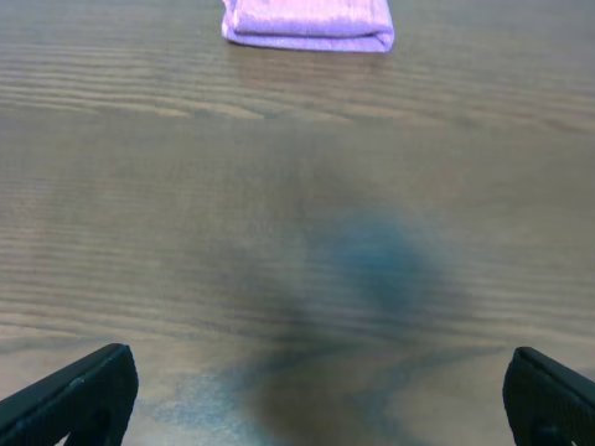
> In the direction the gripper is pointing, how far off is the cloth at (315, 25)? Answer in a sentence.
The axial distance from the jaws to the cloth at (315, 25) is 12.6 in.
